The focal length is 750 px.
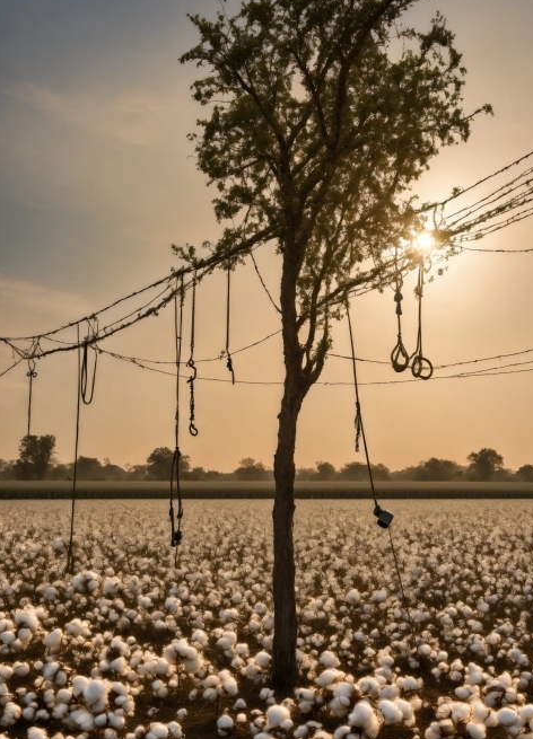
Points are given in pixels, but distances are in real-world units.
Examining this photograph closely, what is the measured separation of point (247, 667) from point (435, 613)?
6.68 meters

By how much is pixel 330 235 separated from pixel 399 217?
145 centimetres

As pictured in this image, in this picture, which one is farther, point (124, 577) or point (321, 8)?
point (124, 577)

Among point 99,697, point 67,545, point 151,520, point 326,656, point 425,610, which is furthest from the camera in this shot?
point 151,520

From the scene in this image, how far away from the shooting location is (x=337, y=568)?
22.6 m

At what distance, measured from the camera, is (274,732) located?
10.7 m

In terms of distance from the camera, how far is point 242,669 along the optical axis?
1332 cm

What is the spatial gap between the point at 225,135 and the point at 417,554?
53.4 ft

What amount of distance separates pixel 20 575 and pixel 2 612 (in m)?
3.42

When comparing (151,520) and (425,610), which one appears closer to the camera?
(425,610)

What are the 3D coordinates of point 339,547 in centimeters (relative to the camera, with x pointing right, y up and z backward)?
(259, -632, -2672)

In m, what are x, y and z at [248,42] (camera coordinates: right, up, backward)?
(-0.31, 5.74, -13.13)

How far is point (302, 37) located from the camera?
12.8 m

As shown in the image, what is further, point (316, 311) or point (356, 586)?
point (356, 586)

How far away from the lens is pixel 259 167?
1447 centimetres

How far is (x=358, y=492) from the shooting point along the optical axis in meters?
75.3

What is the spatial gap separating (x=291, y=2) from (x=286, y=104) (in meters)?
1.93

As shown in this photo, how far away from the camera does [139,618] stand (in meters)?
16.3

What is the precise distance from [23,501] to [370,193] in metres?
51.4

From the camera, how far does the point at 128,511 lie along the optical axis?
43.7 m

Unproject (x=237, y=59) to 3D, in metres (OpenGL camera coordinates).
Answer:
(-0.51, 5.48, -13.24)

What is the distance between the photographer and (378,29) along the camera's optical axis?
12942mm

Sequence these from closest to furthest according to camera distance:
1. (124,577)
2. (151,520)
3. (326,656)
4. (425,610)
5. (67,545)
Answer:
(326,656), (425,610), (124,577), (67,545), (151,520)
